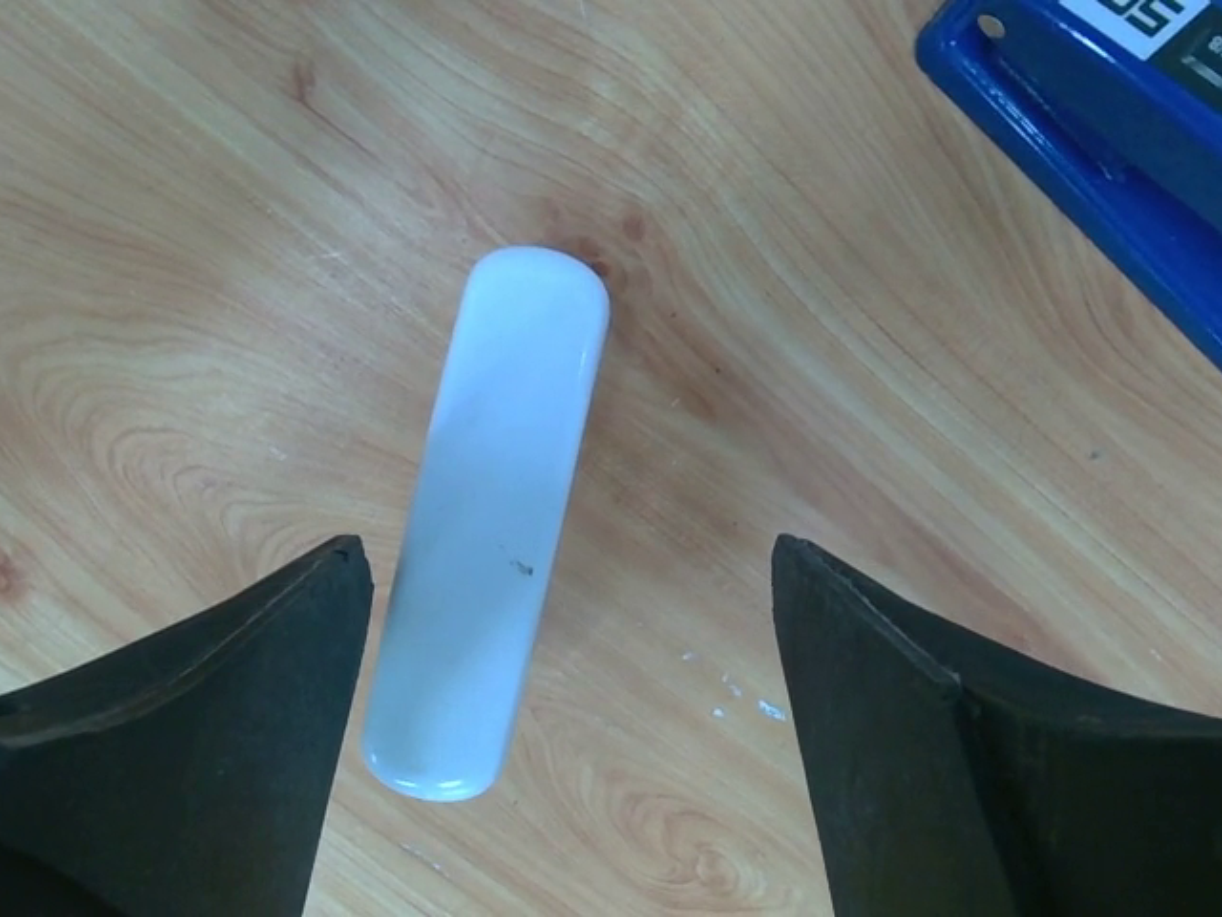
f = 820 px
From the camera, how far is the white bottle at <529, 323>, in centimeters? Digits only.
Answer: 15.0
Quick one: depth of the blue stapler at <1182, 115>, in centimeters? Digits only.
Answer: 13.8
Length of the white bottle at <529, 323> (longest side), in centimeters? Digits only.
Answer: 10.2
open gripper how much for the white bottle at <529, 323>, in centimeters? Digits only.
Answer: 2.8
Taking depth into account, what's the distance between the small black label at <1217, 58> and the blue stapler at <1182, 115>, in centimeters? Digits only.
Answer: 1.0
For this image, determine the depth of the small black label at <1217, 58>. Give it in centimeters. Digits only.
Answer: 13.7
